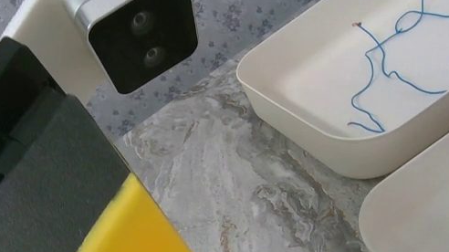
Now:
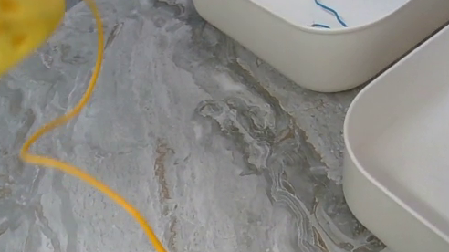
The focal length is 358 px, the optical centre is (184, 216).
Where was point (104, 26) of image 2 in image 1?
[183, 125]
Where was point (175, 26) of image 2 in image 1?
[239, 124]
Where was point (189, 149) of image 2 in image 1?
[248, 224]
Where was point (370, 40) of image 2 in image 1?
[387, 144]
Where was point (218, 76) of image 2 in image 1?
[272, 164]
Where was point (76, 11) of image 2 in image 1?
[162, 112]
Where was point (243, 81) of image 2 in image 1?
[292, 169]
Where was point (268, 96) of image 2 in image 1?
[313, 181]
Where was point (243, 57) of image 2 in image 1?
[293, 148]
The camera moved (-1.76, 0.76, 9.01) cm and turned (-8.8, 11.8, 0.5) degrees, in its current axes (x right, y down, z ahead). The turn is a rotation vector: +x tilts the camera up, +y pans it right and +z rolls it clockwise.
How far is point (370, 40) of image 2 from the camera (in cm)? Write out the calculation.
In image 1: (387, 144)
Lens distortion: small
Corrected for the turn = (387, 144) rotated by (8.8, -11.8, -0.5) degrees = (304, 92)
Disparity in x = 304 - 370 = -66 px
Pixels from centre = 304 - 184 = 120 px
Depth = (focal length * move right - pixels from centre * move ahead) / disparity = (358 * (-1.76) - 120 * 9.01) / (-66) = (-630.08 - 1081.2) / (-66) = -1711.28 / (-66) = 25.9 cm
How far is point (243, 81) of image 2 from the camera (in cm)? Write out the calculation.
In image 1: (292, 169)
Lens distortion: small
Corrected for the turn = (292, 169) rotated by (8.8, -11.8, -0.5) degrees = (217, 114)
Disparity in y = 114 - 81 = 33 px
Pixels from centre = 114 - 216 = -102 px
Depth = (focal length * move down - pixels from centre * move ahead) / disparity = (358 * 0.76 - (-102) * 9.01) / 33 = (272.08 - (-919.02)) / 33 = 1191.1 / 33 = 36.1 cm
